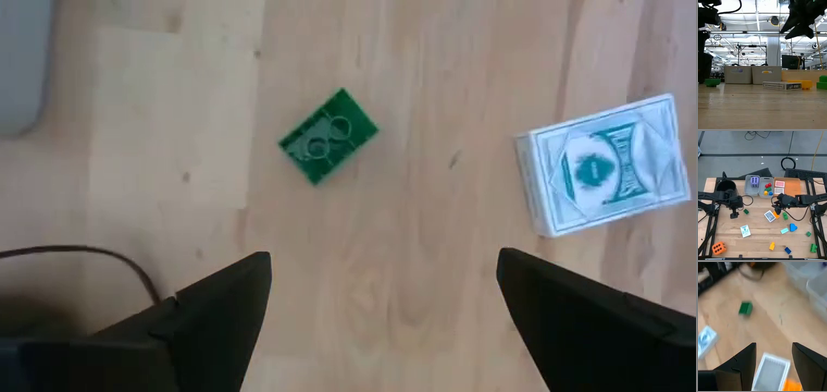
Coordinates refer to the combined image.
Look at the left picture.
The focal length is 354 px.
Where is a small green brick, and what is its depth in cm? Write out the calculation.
Location: (330, 137)
Edge pixels: (296, 164), (361, 107)
Span in the image = sqrt((361 - 296)^2 + (164 - 107)^2) = 86 px
Real span ≈ 4.7 cm
Distance from the camera = focal length * real span / span in the image = 354 * 4.7 / 86 = 19.3 cm
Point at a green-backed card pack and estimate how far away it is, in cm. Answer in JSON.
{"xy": [603, 164], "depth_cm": 20.7}
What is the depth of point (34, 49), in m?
0.187
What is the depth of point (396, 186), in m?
0.220
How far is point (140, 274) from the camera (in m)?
0.212
